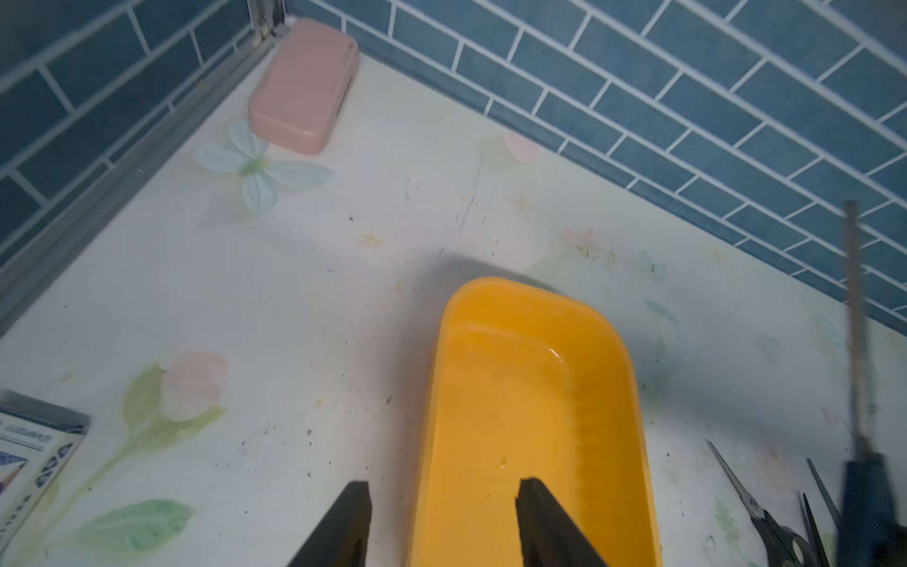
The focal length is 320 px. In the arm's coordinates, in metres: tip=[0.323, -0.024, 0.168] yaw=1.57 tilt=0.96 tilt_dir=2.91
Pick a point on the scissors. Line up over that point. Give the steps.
Scissors: pixel (782, 542)
Where the gripper would land: (375, 470)
Error right in the image ≈ 0.400 m
Error up in the image ≈ -0.061 m
Image right, in the arm's axes = (cos(yaw), sin(yaw)) = (cos(1.57), sin(1.57)) = (0.001, 1.000)
Image up, in the arm's axes = (-sin(yaw), cos(yaw)) = (-1.000, 0.001)
Move = error right × image right + error up × image up = 0.400 × (0.001, 1.000) + (-0.061) × (-1.000, 0.001) = (0.061, 0.400) m
Goal = tip + move = (0.323, -0.024) + (0.061, 0.400) = (0.384, 0.376) m
Distance to move = √(0.061² + 0.400²) = 0.405 m
Lined up to begin with (within 0.02 m)? 0.405 ≥ 0.02, so no
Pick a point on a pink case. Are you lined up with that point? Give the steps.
Pink case: pixel (300, 91)
Where the gripper would land: (375, 470)
Error right in the image ≈ -0.110 m
Error up in the image ≈ 0.326 m
Image right, in the arm's axes = (cos(yaw), sin(yaw)) = (cos(1.57), sin(1.57)) = (0.001, 1.000)
Image up, in the arm's axes = (-sin(yaw), cos(yaw)) = (-1.000, 0.001)
Move = error right × image right + error up × image up = -0.110 × (0.001, 1.000) + 0.326 × (-1.000, 0.001) = (-0.326, -0.110) m
Goal = tip + move = (0.323, -0.024) + (-0.326, -0.110) = (-0.003, -0.134) m
Distance to move = √((-0.326)² + (-0.110)²) = 0.344 m
Lined up (within 0.02 m)? 0.344 ≥ 0.02, so no
